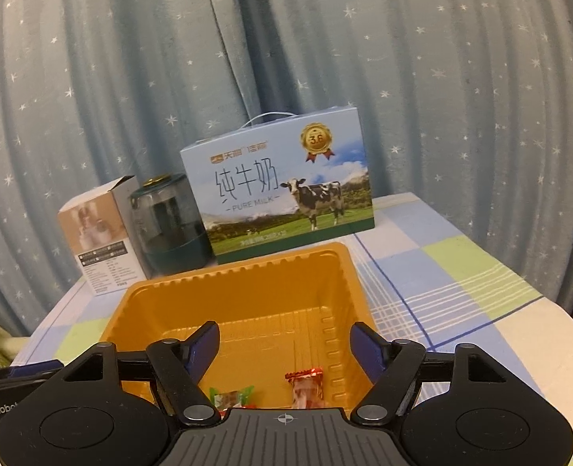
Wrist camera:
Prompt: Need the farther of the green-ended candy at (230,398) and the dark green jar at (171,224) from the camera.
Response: The dark green jar

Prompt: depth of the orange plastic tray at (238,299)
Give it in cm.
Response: 32.9 cm

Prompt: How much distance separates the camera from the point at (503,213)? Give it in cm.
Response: 78.6 cm

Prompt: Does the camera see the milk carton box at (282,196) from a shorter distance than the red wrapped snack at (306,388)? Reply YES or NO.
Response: NO

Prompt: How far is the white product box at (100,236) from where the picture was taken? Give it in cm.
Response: 44.8 cm

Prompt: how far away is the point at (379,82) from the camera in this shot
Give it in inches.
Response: 22.1 in

